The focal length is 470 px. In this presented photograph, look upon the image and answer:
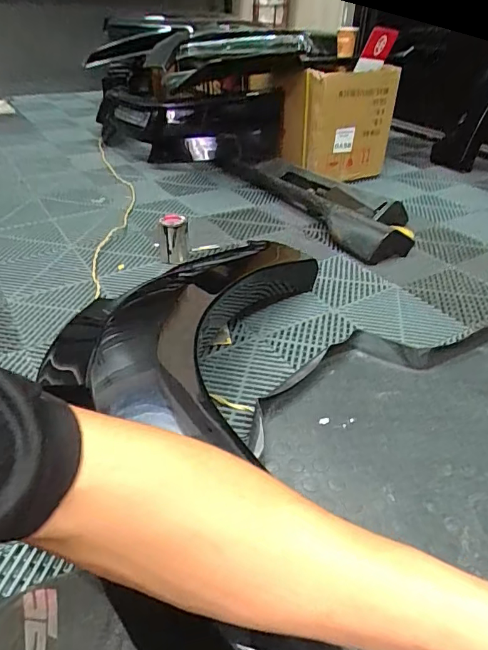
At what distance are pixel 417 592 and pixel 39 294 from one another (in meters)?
1.022

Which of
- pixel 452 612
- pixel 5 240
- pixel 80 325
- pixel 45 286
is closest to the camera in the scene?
pixel 452 612

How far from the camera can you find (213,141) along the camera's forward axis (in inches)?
75.29

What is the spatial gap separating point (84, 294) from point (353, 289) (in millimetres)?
629

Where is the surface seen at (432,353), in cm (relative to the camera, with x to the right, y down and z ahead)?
(34.5, 5.2, 85.8)

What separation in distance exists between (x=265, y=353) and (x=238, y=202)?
0.888 m

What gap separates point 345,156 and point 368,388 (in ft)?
3.742

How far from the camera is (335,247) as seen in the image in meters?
1.291

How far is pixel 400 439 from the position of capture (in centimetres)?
71.6

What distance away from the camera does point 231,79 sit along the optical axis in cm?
173.9

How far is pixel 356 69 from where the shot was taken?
151.8cm

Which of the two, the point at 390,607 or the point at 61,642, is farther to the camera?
the point at 61,642

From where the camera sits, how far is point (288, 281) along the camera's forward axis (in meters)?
1.033

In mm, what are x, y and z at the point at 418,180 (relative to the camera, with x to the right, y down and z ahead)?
(674, -558, 1808)

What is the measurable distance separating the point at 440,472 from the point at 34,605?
528 millimetres

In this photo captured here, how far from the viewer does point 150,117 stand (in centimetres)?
196.5

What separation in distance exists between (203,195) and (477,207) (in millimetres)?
932

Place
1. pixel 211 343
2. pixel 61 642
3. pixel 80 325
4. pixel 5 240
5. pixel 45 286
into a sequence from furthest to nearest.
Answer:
pixel 5 240 → pixel 45 286 → pixel 211 343 → pixel 80 325 → pixel 61 642

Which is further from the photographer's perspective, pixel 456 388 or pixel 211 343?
pixel 211 343

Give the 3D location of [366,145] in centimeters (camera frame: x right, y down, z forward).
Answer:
(43.8, -64.5, 167.6)

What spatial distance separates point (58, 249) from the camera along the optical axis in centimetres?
123.3

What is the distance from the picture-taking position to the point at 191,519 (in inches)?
8.94

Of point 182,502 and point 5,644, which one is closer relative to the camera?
point 182,502
